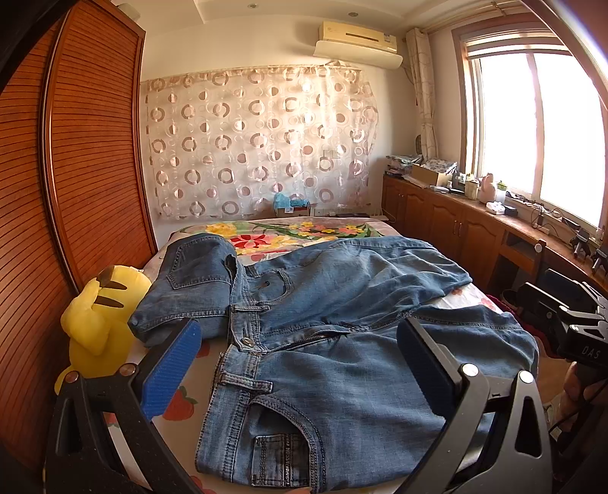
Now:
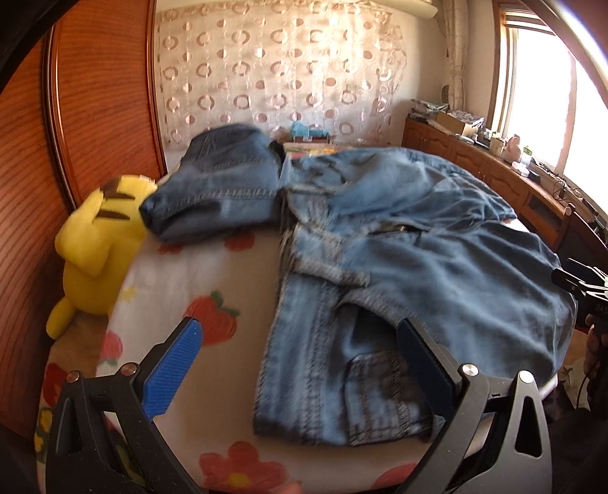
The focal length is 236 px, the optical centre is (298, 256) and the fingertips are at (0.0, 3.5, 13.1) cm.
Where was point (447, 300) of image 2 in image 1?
[335, 400]
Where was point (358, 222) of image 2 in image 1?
[288, 332]
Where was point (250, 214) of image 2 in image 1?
[205, 330]
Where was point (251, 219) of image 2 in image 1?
[206, 333]
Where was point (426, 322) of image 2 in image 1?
[311, 417]
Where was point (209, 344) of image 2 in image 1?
[176, 420]
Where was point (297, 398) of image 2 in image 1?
[219, 455]
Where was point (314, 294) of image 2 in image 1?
[233, 396]
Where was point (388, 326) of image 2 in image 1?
[284, 418]
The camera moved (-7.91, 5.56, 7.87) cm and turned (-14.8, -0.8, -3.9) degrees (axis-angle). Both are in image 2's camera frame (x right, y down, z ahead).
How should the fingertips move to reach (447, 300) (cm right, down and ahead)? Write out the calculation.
Same point in image 1: (335, 400)
Lens distortion: too large to triangulate
Estimated depth: about 14.9 cm
Right of the camera: about 11.1 cm
Down from the camera: about 3.3 cm
Offset = (right, down, depth) - fingertips = (11.1, 3.3, 14.9) - (0.0, 3.5, 13.1) = (11.1, -0.2, 1.8) cm
Between the fingers? no
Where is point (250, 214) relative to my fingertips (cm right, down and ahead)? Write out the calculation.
Same point in image 1: (205, 330)
Lens distortion: too large to triangulate
Estimated depth: about 22.8 cm
Right of the camera: about -4.8 cm
Down from the camera: about -4.1 cm
Offset = (right, down, depth) - fingertips = (-4.8, -4.1, 22.8) - (0.0, 3.5, 13.1) = (-4.8, -7.6, 9.7) cm
Between the fingers? no
